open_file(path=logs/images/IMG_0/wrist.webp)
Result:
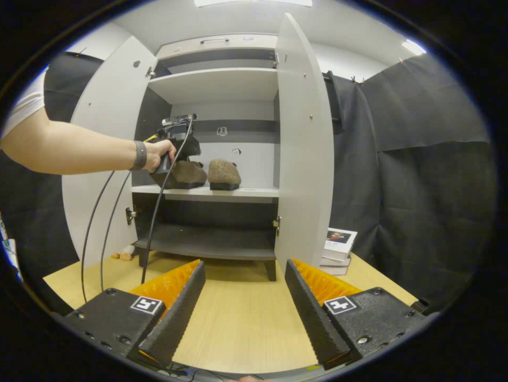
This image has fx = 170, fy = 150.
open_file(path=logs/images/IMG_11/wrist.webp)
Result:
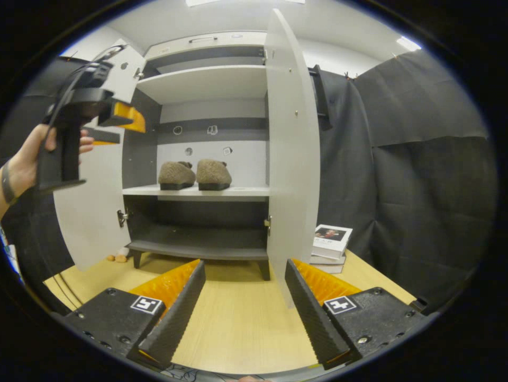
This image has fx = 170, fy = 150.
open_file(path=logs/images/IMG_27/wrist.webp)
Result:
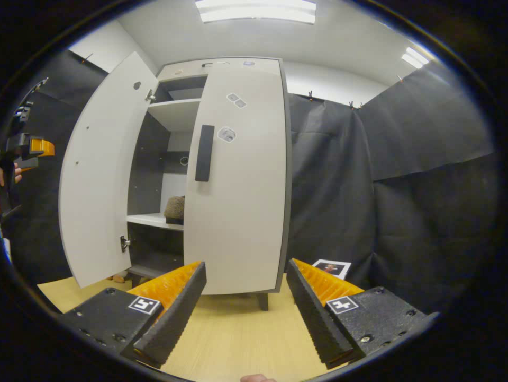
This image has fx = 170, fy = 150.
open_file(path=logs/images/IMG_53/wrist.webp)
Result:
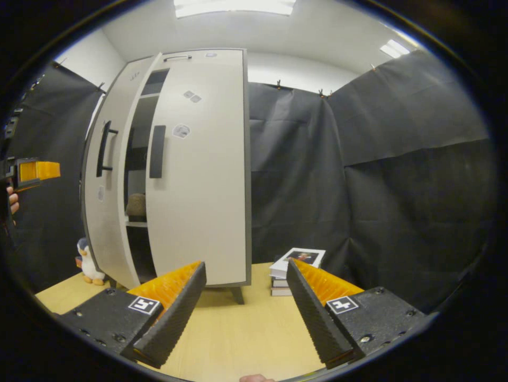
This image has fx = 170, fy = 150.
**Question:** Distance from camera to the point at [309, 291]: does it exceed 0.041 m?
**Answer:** yes

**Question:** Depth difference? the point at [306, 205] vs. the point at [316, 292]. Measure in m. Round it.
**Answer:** With the point at [316, 292] set to zero depth, the point at [306, 205] sits at 0.85 m.

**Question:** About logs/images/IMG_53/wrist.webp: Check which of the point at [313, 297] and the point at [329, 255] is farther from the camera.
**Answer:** Of the point at [313, 297] and the point at [329, 255], the more distant from the viewpoint is the point at [329, 255].

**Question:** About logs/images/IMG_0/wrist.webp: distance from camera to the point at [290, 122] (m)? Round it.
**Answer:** The image puts the point at [290, 122] at a depth of 0.32 m.

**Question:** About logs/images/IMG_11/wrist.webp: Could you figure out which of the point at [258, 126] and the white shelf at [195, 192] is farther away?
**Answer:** Of the point at [258, 126] and the white shelf at [195, 192], the one sitting further away is the point at [258, 126].

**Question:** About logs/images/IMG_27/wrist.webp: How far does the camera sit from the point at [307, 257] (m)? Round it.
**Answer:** The z-distance from the camera to the point at [307, 257] is 0.65 m.

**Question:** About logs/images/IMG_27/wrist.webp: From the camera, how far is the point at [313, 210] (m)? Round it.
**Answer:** The distance from the camera to the point at [313, 210] is 0.65 m.

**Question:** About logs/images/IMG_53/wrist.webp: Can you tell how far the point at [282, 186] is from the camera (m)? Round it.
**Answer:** The point at [282, 186] lies at roughly 0.91 m from the camera.

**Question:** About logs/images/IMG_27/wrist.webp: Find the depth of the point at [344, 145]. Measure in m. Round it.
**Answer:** Measured from the camera, the point at [344, 145] is 0.64 m away.

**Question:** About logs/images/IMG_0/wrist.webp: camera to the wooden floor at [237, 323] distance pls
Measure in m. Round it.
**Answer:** The distance from the camera to the wooden floor at [237, 323] is 0.26 m.

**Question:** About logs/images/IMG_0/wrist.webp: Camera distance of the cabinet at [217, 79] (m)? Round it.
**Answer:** The z-distance from the camera to the cabinet at [217, 79] is 0.49 m.

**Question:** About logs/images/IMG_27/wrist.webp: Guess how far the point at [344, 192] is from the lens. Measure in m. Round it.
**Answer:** The camera depth at the point at [344, 192] is 0.65 m.

